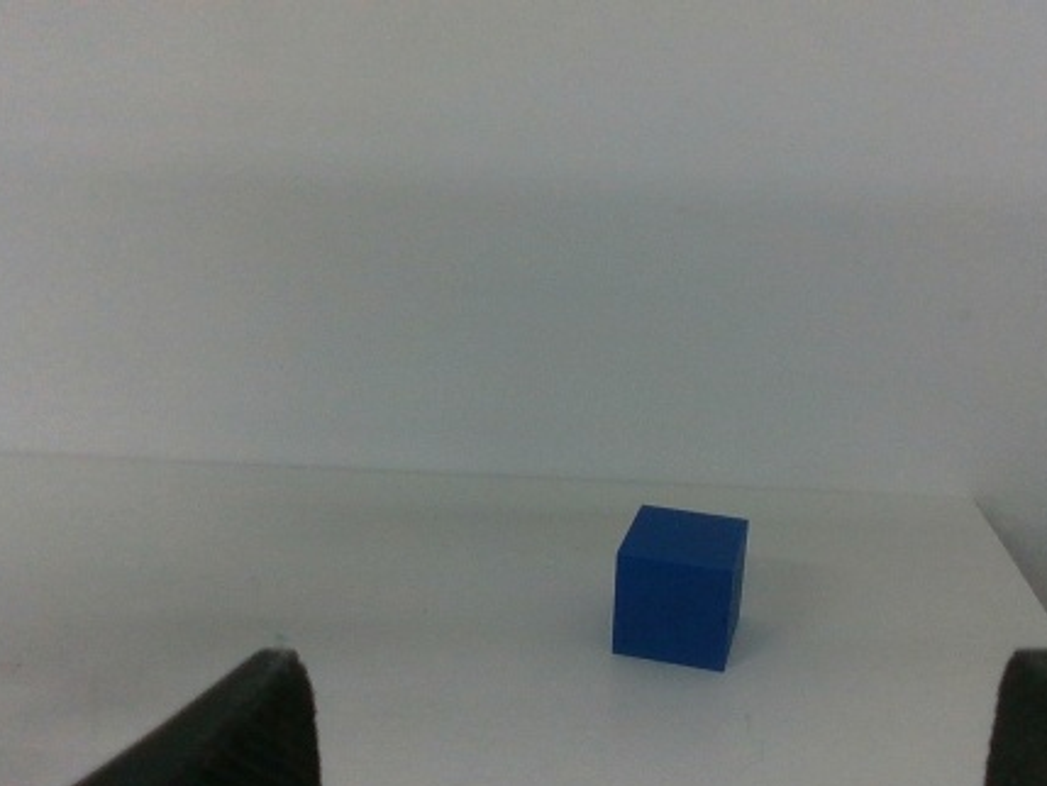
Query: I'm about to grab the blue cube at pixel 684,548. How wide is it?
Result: My estimate is 5.2 cm.
